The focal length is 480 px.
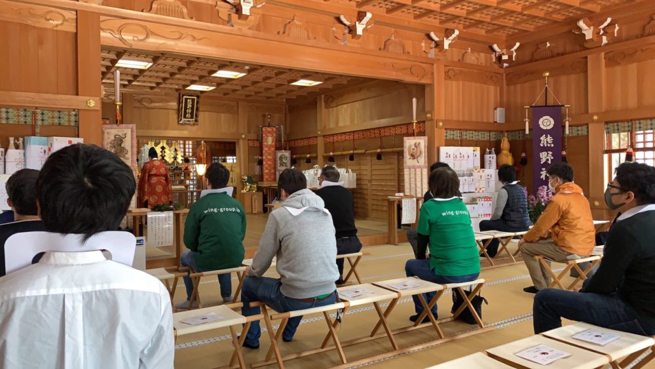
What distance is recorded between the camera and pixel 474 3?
745 centimetres

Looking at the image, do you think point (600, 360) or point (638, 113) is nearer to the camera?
point (600, 360)

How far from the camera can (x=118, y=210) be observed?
46.9 inches

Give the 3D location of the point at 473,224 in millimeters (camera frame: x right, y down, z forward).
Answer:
(2383, 653, 7852)

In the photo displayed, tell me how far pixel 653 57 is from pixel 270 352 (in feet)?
24.1

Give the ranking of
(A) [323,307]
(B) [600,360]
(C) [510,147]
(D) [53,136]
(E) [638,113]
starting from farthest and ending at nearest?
1. (C) [510,147]
2. (E) [638,113]
3. (D) [53,136]
4. (A) [323,307]
5. (B) [600,360]

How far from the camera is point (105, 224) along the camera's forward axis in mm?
1162

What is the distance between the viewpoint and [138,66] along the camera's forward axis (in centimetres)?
876

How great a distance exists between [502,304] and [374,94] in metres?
6.71

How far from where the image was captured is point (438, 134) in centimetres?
835

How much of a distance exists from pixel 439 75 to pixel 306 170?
4109 millimetres

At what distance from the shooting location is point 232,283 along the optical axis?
524 cm

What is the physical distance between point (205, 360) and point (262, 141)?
33.8ft

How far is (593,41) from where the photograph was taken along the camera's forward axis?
7.79 metres

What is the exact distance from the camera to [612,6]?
7.57 m

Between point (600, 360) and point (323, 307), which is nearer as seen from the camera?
point (600, 360)

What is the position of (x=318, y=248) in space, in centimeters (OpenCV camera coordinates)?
(-5, 38, 285)

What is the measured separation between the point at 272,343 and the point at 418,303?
4.66 ft

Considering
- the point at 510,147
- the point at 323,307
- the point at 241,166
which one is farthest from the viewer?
the point at 241,166

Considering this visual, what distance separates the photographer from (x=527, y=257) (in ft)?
15.2

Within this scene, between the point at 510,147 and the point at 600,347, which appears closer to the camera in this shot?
the point at 600,347

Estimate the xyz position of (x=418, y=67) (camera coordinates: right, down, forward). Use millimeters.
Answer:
(1557, -1998, 8180)

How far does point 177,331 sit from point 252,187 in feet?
33.6
